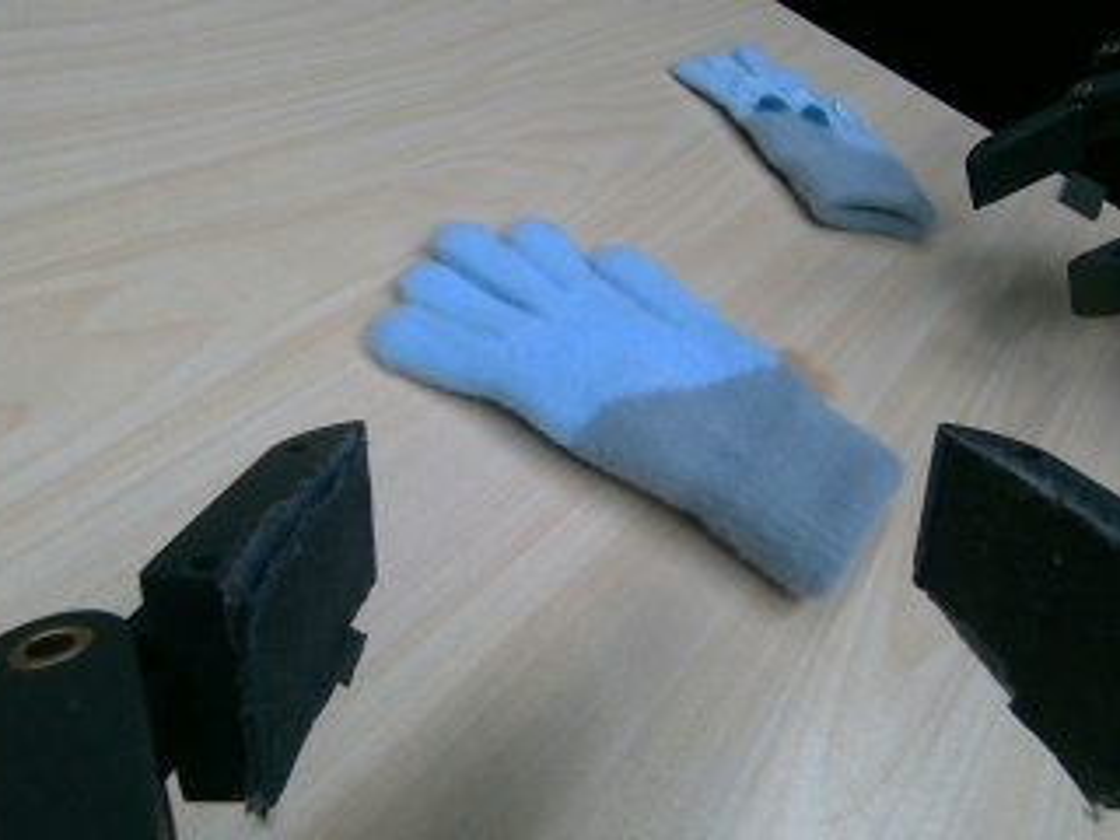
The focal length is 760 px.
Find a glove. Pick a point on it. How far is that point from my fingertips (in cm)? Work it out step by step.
Where the fingertips would meet: pixel (649, 463), depth ~ 11.2 cm
Glove: pixel (558, 334), depth ~ 19.2 cm
Ahead = object depth - fingertip depth = 19.2 - 11.2 = 8.0 cm
Right of the fingertips ~ -1.6 cm
Down from the fingertips ~ -2.8 cm
Total distance = sqrt(ahead**2 + right**2 + down**2) = sqrt(8.0**2 + (-1.6)**2 + (-2.8)**2) = 8.6 cm
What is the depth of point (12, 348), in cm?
15.5
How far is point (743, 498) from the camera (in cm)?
16.5
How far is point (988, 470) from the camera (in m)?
0.086
